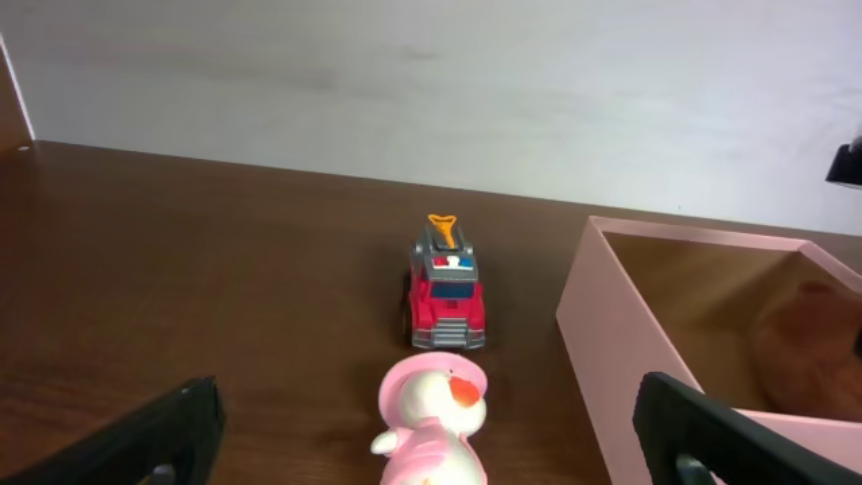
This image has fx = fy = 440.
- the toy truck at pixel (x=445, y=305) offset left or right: 1.0 centimetres right.
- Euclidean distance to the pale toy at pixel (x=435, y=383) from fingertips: 16.3 centimetres.
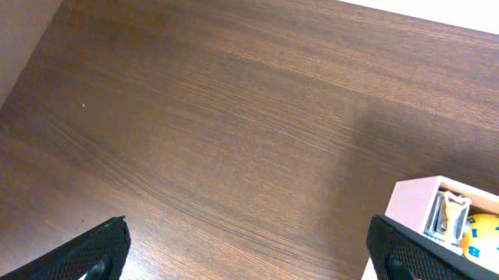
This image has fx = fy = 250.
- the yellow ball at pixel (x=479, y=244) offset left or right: 24.6 centimetres right.
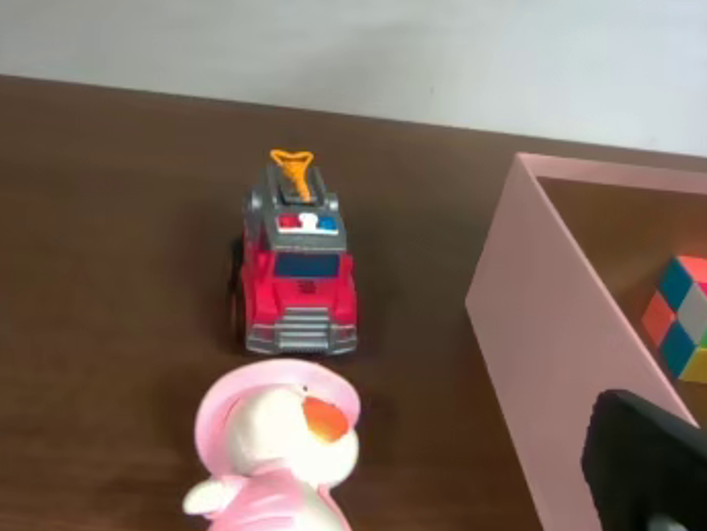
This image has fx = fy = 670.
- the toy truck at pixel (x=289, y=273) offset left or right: 0.7 centimetres right.
